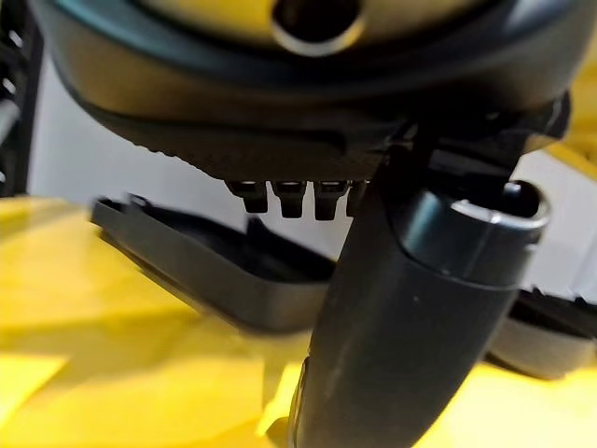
Estimate depth: the spot at pixel (210,327). I need it in cm. Format: JSON
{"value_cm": 13.7}
Which one is closer to the lens, the spot at pixel (254,333) or the spot at pixel (365,395), in this image? Format: JSON
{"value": "spot at pixel (365,395)"}
What distance separates the spot at pixel (103,350) from the camera? I need it in cm. Format: JSON
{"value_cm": 11.4}
what depth is the spot at pixel (459,227) at
I need it in cm. Format: JSON
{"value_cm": 5.1}
What distance separates the spot at pixel (365,395) from the spot at pixel (459,227)? I need it in cm. Format: JSON
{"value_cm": 4.4}
Estimate the distance between the camera and the spot at pixel (307,413). I need it in cm. Format: JSON
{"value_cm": 8.0}
In this picture, how far from the camera is the spot at pixel (360,343)? I need it in cm. Format: JSON
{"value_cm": 6.4}
